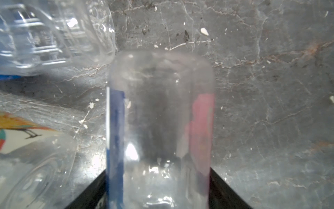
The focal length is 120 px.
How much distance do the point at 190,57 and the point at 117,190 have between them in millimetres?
123

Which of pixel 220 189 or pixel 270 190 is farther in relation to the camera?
pixel 270 190

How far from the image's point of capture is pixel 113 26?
0.368 feet

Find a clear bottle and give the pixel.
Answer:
(159,108)

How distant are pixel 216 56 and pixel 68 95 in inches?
5.98

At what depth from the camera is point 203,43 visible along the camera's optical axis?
11.8 cm

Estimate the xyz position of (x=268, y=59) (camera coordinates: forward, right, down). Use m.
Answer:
(0.123, 0.115, -0.044)

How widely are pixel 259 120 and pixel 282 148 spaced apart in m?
0.040

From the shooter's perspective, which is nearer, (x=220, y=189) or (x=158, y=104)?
(x=220, y=189)

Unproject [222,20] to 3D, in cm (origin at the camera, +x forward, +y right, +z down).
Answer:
(11.8, 6.3, -7.9)

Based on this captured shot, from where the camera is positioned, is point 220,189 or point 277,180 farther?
point 277,180

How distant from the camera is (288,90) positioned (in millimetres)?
126

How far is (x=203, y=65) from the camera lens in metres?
0.119

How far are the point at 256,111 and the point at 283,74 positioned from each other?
0.046m

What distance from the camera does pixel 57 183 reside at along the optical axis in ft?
0.384

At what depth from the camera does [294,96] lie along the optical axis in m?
0.127

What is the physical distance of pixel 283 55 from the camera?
12.4cm

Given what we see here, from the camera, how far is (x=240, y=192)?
130 mm
